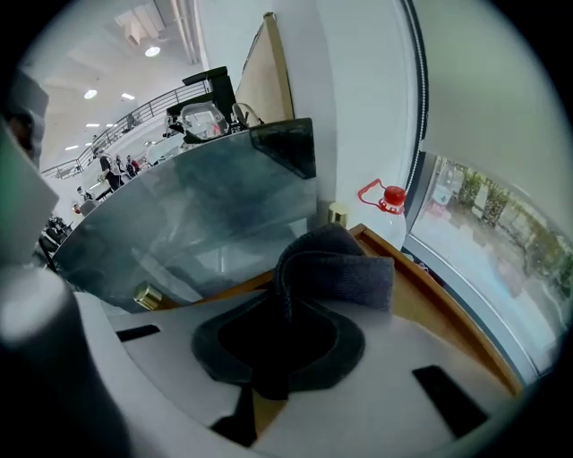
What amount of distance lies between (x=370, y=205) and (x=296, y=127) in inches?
6.29

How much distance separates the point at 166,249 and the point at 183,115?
0.145m

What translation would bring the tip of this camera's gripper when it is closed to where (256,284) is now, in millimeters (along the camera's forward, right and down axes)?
(17, -22, 6)

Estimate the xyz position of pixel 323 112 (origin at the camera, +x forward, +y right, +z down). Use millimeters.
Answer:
(131, 45, -136)

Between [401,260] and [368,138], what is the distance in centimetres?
16.3

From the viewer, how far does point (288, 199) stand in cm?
14.9

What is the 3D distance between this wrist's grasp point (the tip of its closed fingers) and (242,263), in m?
0.082

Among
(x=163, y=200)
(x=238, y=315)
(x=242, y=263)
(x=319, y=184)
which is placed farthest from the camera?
(x=319, y=184)

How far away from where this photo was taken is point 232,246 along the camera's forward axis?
0.152 metres

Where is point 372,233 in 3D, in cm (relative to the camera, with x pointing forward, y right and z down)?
(15.3, 11.0, 1.0)

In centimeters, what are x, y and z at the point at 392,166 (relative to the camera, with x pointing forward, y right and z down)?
(20.3, 20.2, -11.0)

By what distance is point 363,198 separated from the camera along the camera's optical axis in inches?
7.86

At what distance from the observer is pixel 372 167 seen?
0.594ft

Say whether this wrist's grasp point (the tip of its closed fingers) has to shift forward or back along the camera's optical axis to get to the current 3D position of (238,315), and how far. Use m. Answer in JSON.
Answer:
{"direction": "back", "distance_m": 0.042}

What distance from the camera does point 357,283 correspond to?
0.092 metres

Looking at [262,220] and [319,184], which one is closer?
[262,220]

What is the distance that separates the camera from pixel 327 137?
0.147 m

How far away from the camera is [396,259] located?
0.404ft

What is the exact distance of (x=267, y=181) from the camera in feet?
0.420

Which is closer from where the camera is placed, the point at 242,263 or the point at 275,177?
the point at 275,177

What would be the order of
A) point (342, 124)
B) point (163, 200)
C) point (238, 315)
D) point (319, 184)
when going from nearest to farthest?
1. point (238, 315)
2. point (163, 200)
3. point (342, 124)
4. point (319, 184)

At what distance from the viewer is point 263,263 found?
185 mm

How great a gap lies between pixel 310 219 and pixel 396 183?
9.04 inches

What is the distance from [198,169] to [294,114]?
176mm

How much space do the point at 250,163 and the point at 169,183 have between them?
0.074 meters

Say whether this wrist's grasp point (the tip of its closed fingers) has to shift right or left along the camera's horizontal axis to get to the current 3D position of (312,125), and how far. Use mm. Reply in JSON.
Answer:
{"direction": "right", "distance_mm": 32}

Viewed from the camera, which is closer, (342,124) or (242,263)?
(342,124)
